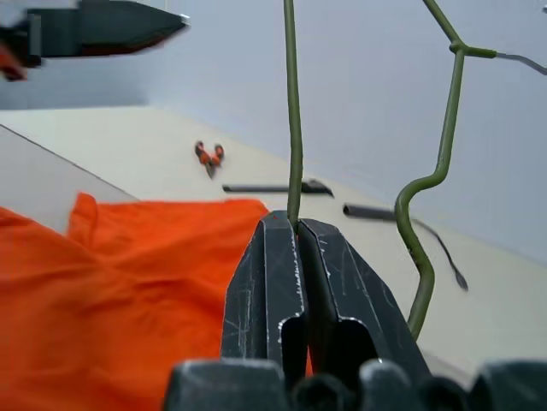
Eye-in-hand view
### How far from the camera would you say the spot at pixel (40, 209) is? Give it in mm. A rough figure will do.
392mm.

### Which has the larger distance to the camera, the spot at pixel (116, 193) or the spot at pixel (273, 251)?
The spot at pixel (116, 193).

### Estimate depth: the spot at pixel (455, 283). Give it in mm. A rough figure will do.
448mm.

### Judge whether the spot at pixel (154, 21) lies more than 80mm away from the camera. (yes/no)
Yes.

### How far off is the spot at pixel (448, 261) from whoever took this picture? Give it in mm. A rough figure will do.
505mm.

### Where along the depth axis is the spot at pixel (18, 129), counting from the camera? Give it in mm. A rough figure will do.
598mm.

